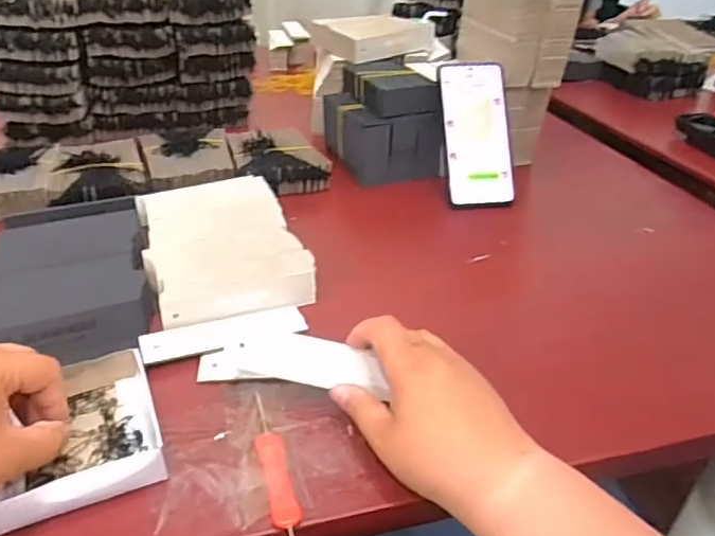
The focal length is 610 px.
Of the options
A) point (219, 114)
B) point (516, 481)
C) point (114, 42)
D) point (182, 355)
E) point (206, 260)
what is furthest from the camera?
point (219, 114)

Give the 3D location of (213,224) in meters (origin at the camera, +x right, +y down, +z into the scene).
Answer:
(-0.137, -0.042, 0.563)

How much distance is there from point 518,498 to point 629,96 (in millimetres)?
817

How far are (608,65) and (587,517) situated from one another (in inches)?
33.73

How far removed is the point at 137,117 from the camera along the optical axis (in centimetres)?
80.3

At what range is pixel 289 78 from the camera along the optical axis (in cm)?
104.2

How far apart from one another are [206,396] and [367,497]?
13.3 cm

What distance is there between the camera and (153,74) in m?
0.77

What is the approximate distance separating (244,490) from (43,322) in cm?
20.9

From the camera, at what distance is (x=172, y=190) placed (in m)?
0.63

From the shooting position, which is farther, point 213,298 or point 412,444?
point 213,298

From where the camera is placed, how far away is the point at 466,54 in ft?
2.52

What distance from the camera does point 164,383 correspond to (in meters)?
0.43

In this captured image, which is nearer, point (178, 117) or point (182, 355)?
point (182, 355)

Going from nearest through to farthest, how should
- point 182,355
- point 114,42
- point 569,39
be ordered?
point 182,355, point 569,39, point 114,42

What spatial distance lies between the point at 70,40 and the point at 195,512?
2.020 feet

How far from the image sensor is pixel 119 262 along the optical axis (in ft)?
1.67

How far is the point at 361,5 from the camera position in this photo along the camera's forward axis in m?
1.87

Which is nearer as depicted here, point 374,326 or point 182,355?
point 374,326

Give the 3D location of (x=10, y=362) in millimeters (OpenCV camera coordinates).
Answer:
(-185, 50, 313)

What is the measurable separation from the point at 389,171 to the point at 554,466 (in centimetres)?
43.2

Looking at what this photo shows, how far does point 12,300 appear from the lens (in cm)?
45.8

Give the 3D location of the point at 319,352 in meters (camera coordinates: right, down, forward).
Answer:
(-0.028, 0.059, 0.432)
